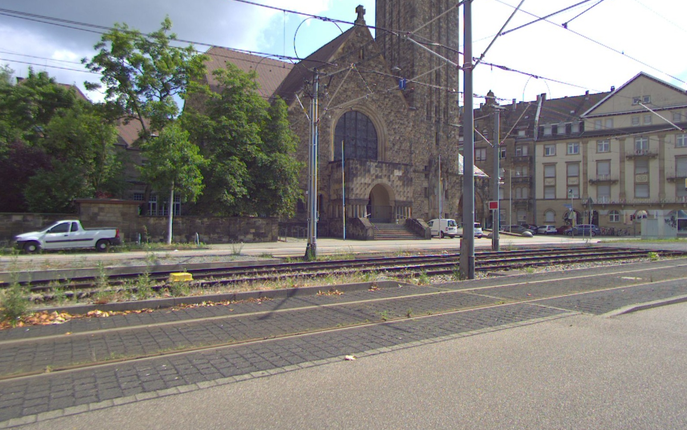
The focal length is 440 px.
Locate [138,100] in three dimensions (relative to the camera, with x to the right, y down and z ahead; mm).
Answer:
(-12168, -6512, 25822)

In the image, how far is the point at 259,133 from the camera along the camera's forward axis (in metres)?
31.7

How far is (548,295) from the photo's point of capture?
8.04m

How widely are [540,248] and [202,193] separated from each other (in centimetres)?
2031

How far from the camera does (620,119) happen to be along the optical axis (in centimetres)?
6937

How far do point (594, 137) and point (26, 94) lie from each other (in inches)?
2958

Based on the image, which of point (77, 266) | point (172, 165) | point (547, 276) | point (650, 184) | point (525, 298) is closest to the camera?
point (525, 298)

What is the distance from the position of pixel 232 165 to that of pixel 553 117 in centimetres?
6609

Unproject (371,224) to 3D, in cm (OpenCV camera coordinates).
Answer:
(230, 76, 3647)

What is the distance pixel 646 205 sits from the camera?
67.1 m

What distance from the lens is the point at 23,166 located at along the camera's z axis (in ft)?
85.1

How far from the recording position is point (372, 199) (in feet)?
143

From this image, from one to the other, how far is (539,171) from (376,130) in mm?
42831

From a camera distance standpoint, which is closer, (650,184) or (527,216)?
(650,184)

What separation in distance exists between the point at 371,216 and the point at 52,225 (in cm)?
2617

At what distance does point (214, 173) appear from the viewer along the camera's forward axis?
27.6 m

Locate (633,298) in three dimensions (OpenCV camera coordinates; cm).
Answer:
(487, 135, 739)

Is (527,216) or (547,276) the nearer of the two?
(547,276)

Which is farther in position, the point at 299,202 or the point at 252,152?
the point at 299,202

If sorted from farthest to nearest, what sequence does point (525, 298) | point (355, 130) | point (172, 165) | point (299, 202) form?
point (355, 130), point (299, 202), point (172, 165), point (525, 298)

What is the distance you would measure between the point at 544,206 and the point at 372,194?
44316 millimetres

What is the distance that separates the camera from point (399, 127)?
46203 millimetres

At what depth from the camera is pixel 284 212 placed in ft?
108
